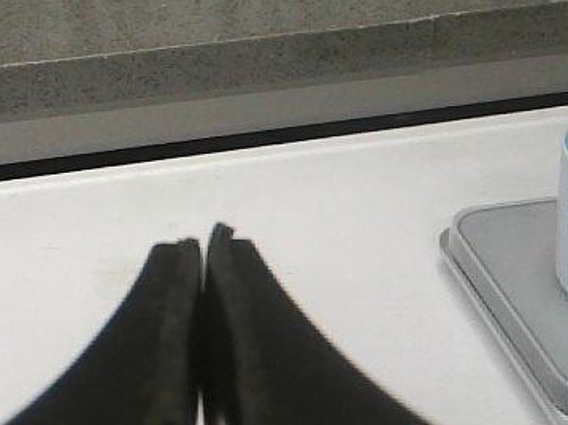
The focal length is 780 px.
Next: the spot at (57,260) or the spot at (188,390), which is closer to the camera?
The closer one is the spot at (188,390).
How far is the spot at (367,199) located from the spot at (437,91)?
approx 137 mm
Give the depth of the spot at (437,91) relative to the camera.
640 mm, roughly.
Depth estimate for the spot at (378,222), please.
That's 538 mm.
